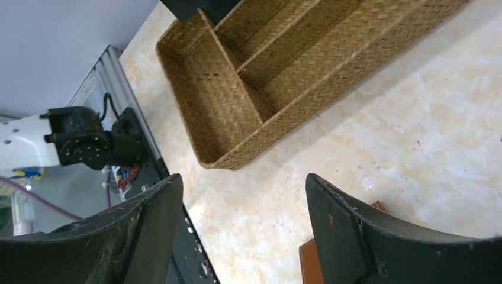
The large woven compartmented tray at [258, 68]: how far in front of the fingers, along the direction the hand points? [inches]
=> Approximately 8.2 in.
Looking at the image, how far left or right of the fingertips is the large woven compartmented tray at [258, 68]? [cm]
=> Right 1.5 cm.
